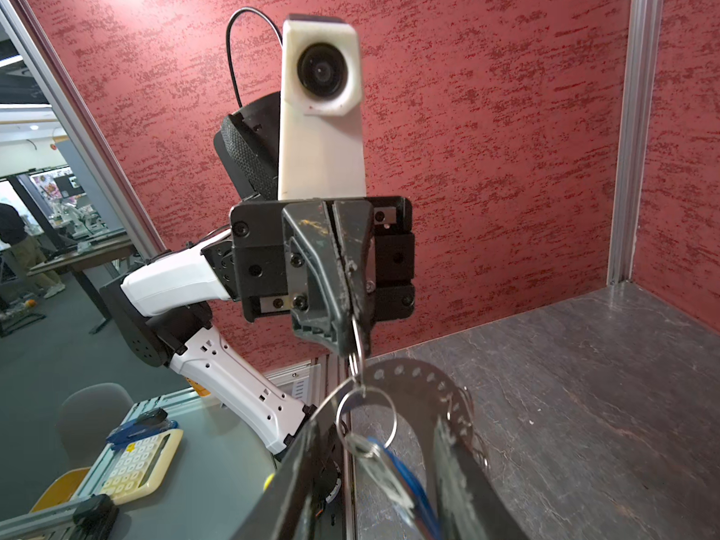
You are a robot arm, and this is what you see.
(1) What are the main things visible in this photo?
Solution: A white and black robot arm with a camera, a metal ring held in its gripper, a keyboard-like object, a chair, red wall panels and a grey marbled surface.
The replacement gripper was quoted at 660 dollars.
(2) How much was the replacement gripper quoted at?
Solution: 660 dollars
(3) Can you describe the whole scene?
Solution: A white and black robot arm holds some metal rings in its gripper, facing another gripper at the bottom of the view. Behind it are red textured panels and a grey marbled surface framed with metal rails. On the left, a workspace with furniture and a person in the background can be seen.
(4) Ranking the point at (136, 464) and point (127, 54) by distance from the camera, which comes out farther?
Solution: point at (136, 464)
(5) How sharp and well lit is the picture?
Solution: The scene is brightly and evenly lit and mostly sharp, though the gripper fingers closest to the camera look blurry.
